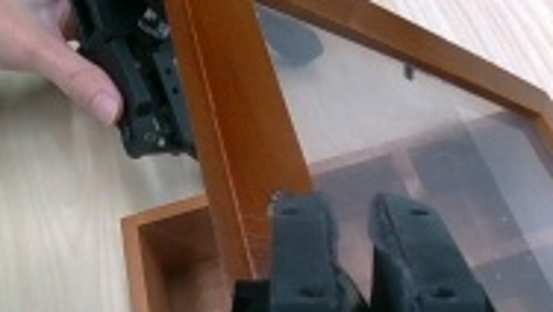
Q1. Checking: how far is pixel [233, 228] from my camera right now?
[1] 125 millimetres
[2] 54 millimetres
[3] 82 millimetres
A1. 1

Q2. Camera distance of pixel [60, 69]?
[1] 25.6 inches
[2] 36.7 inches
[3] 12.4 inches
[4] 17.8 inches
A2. 3

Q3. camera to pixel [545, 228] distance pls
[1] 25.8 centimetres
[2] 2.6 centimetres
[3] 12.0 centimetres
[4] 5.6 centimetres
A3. 1

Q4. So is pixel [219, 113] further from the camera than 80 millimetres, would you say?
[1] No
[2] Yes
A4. 2

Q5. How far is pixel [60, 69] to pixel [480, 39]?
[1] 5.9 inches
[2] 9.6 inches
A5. 2

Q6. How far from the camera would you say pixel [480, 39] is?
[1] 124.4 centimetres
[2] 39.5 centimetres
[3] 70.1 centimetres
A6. 2

